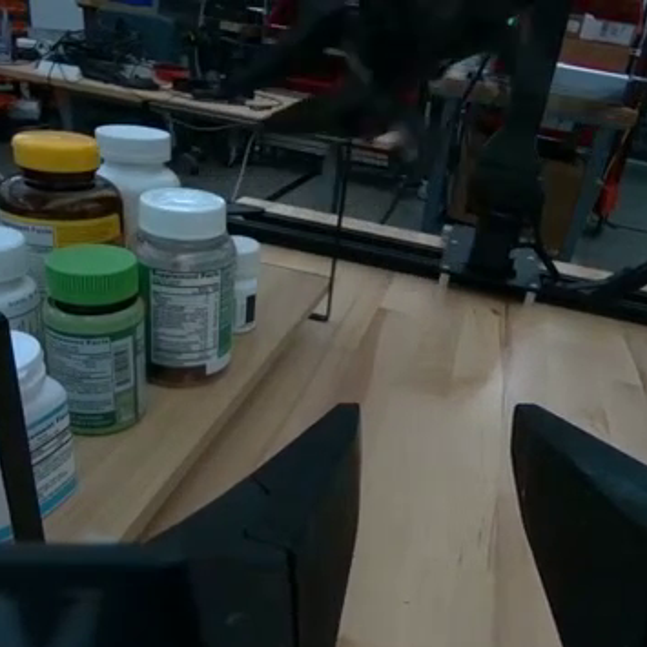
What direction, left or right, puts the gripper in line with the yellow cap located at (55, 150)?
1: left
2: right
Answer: 1
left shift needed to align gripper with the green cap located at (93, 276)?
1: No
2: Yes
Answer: 2
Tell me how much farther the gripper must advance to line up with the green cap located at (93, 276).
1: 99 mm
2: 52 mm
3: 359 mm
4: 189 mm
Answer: 4
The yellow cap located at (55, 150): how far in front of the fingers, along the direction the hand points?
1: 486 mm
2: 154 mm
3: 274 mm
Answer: 3
